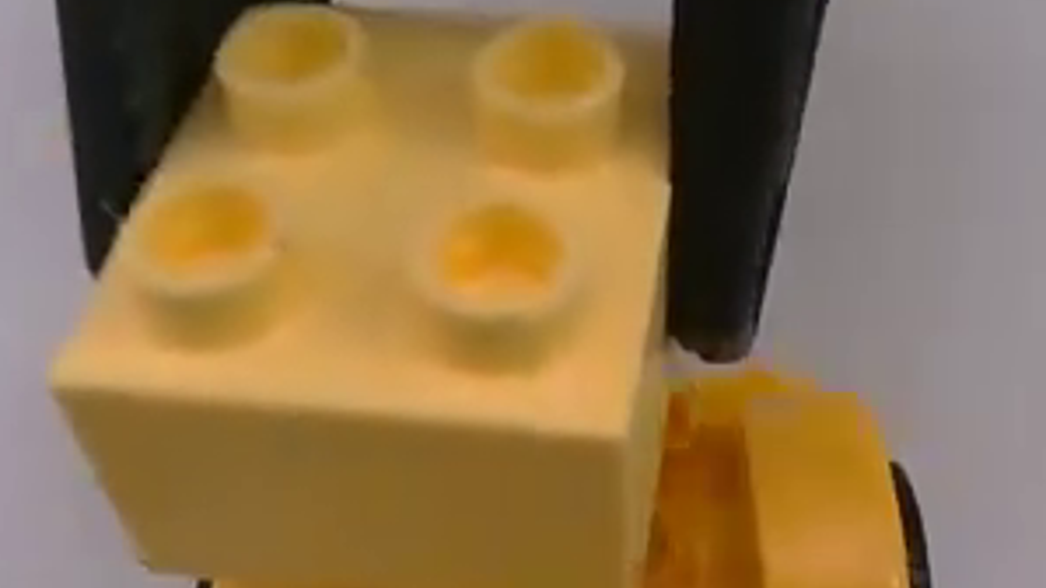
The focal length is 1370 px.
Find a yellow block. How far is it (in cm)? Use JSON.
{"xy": [386, 477], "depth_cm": 7.8}
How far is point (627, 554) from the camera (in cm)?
8.0
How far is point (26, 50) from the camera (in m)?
0.21
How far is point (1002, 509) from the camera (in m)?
0.15
